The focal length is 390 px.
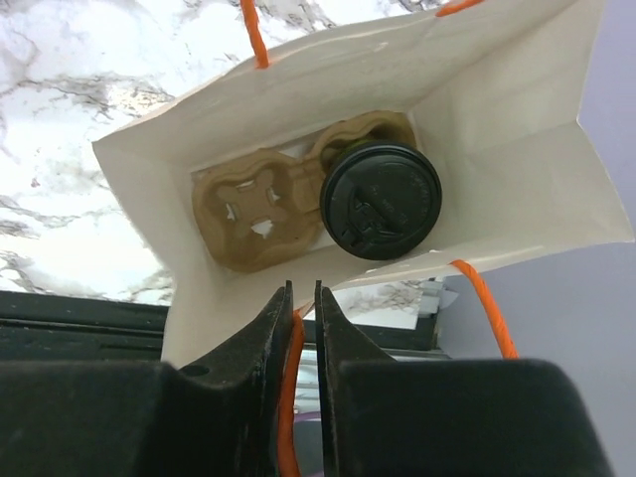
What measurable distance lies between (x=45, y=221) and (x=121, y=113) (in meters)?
0.127

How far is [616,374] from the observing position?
274 millimetres

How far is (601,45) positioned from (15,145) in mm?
523

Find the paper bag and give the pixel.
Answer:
(497, 109)

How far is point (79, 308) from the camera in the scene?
0.394 m

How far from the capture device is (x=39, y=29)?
0.343 metres

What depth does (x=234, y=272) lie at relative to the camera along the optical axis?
37.2 cm

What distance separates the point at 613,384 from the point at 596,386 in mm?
14

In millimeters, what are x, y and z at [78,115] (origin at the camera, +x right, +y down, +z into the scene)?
(-227, -117, 361)

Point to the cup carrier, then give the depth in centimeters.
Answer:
(253, 204), 35.9 centimeters

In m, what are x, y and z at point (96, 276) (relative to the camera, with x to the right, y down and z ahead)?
(-0.225, 0.036, 0.390)

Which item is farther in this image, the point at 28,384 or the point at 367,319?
the point at 367,319

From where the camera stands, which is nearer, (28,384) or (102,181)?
(28,384)

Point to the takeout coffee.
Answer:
(380,201)

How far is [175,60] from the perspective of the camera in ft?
1.205

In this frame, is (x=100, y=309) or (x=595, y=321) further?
(x=100, y=309)

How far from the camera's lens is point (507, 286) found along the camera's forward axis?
0.395 meters

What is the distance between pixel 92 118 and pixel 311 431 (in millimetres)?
406

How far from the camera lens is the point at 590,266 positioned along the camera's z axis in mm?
305

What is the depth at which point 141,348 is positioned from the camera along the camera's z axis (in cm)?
40.9
